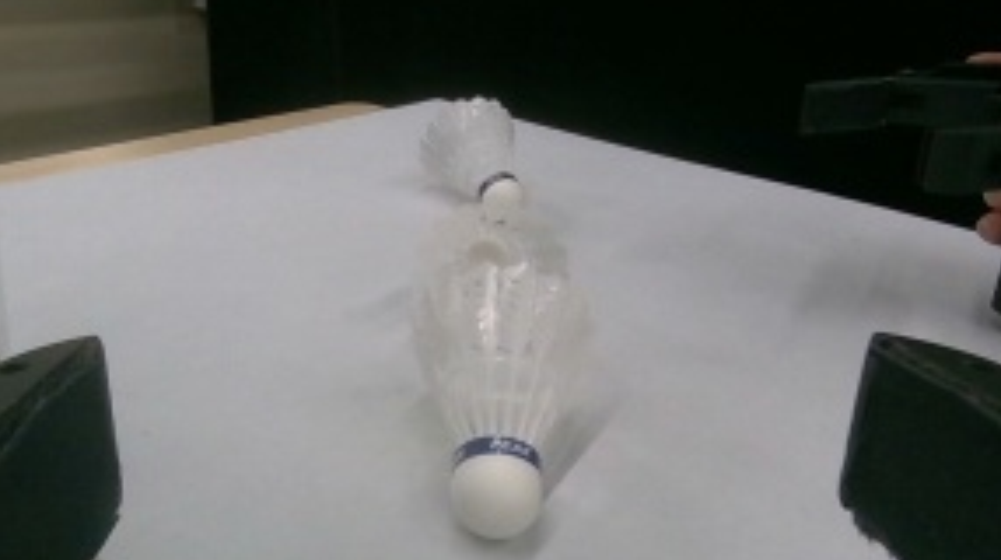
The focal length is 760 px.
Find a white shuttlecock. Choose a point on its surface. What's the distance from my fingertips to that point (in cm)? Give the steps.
Where the fingertips would meet: at (464, 365), depth ≈ 11.4 cm
White shuttlecock: at (467, 134), depth ≈ 46.1 cm
Forward = object depth - fingertip depth = 46.1 - 11.4 = 34.7 cm
Right of the fingertips ≈ 3.1 cm
Down from the fingertips ≈ -11.7 cm
Straight-line distance = √(forward² + right² + down²) = √(34.7² + 3.1² + (-11.7)²) = 36.8 cm
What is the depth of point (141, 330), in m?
0.310
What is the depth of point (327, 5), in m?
1.193
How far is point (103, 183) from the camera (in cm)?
44.7
